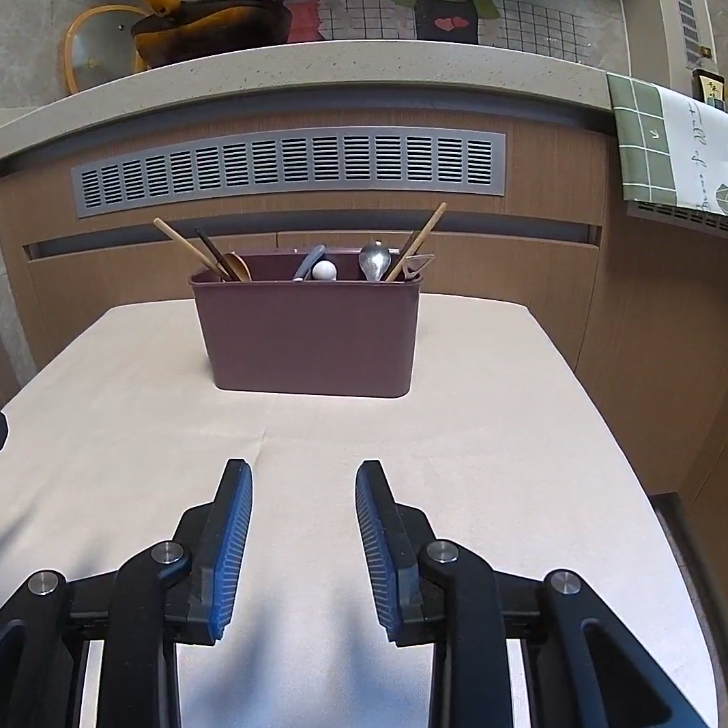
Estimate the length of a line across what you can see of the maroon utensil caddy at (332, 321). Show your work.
Real size ≈ 17.9 cm
Edges: (198, 316), (416, 325)
Size in the image = √((416 − 198)² + (325 − 316)²) = 218 px
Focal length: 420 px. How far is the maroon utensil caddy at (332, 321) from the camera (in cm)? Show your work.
Depth = focal length × real size ÷ size in the image = 420 × 17.9 ÷ 218 = 34.5 cm
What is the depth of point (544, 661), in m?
0.051
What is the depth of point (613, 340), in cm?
50.6
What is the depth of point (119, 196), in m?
0.520
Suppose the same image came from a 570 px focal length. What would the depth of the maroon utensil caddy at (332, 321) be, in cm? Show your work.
Depth = focal length × real size ÷ size in the image = 570 × 17.9 ÷ 218 = 46.8 cm
